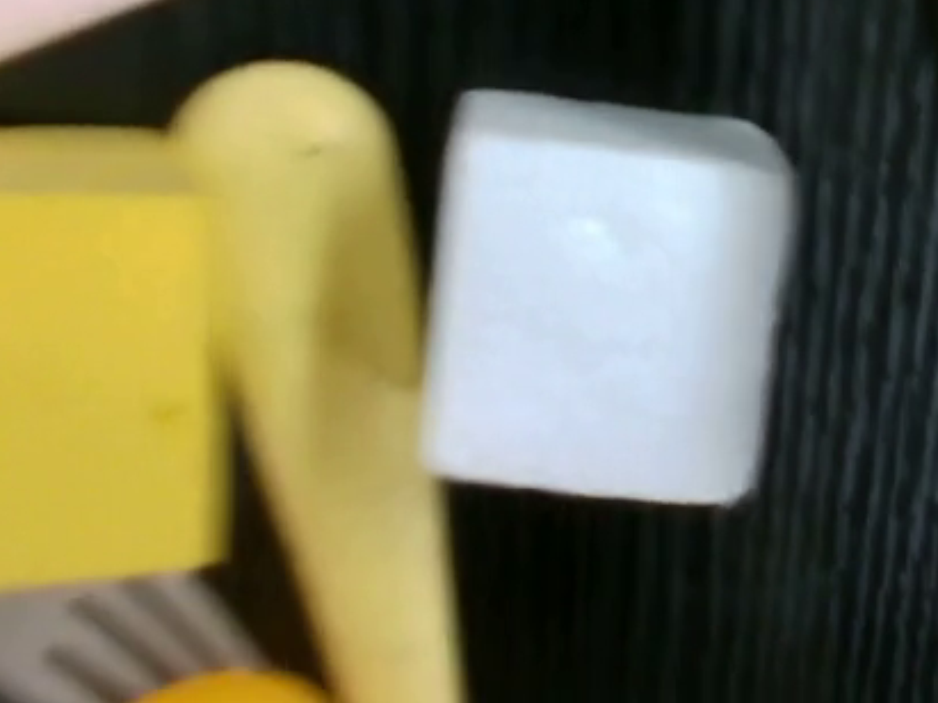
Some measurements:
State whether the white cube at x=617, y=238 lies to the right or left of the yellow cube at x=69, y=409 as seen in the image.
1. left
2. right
2

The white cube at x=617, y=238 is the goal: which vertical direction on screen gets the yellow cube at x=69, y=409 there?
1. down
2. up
2

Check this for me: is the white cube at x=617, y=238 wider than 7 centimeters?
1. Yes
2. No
2

